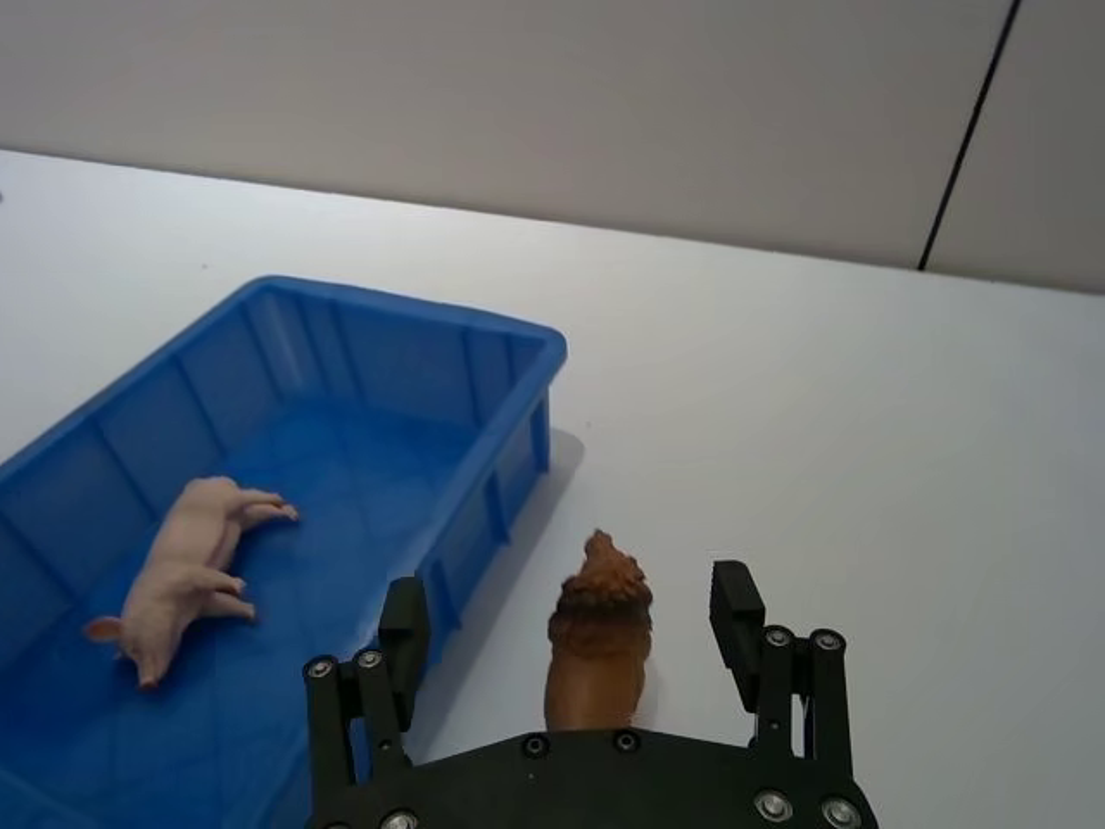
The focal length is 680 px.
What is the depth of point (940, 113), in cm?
40.7
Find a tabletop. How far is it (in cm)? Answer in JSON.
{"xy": [829, 432], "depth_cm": 35.6}
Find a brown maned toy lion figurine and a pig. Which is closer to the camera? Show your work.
Brown maned toy lion figurine: pixel (599, 629), depth: about 21.5 cm
Pig: pixel (182, 560), depth: about 27.3 cm
Depths: 21.5 < 27.3
Answer: brown maned toy lion figurine
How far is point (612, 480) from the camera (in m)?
0.34
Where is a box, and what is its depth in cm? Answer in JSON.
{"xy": [501, 330], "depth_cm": 31.3}
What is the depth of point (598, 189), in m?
0.52
